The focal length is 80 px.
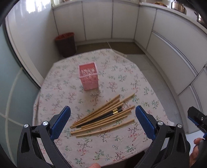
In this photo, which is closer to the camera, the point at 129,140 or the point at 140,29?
the point at 129,140

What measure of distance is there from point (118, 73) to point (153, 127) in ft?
1.273

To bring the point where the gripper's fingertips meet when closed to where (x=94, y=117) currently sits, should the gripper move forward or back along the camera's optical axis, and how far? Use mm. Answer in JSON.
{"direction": "forward", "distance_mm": 166}

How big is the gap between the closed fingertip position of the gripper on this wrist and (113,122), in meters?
0.198

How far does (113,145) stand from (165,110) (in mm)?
614

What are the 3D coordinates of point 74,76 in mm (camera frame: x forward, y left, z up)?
(424, 162, 44)

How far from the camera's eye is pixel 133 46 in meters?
1.139

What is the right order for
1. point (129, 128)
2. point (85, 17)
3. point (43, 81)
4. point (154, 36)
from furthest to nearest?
point (85, 17)
point (154, 36)
point (43, 81)
point (129, 128)

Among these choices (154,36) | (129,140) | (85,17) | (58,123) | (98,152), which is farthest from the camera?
(85,17)

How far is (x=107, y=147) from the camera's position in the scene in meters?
0.227

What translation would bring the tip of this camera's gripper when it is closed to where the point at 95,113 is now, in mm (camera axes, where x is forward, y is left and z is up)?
(177, 33, -80)

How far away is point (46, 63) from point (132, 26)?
1.285m

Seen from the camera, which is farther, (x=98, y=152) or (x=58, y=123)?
(x=98, y=152)

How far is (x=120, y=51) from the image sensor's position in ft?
3.370

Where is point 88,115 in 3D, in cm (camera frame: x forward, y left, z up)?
(30.1, 6.0, -12.6)

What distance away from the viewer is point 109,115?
0.986 ft

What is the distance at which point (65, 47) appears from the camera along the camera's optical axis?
32.84 inches

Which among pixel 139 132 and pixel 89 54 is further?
pixel 89 54

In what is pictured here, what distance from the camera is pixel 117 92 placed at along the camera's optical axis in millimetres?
365

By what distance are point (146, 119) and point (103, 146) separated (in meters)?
0.249

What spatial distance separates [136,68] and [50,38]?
973 millimetres

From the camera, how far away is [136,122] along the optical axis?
282 mm

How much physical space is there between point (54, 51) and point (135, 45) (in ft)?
4.113

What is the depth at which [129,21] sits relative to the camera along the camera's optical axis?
872 millimetres

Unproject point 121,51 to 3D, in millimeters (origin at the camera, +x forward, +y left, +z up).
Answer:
(1031, -257, 463)

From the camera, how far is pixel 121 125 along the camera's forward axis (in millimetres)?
279

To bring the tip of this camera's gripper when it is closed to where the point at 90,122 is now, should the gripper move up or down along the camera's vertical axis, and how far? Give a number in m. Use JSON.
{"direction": "down", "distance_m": 0.115}
